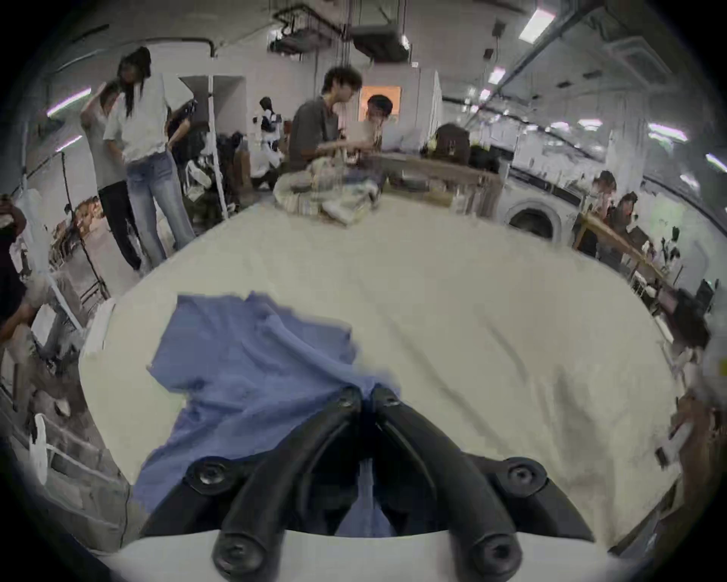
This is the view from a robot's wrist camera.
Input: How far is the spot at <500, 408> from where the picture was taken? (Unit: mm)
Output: 220 millimeters.
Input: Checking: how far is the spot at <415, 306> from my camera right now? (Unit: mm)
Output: 357 millimeters.
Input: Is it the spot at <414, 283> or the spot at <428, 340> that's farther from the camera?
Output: The spot at <414, 283>.
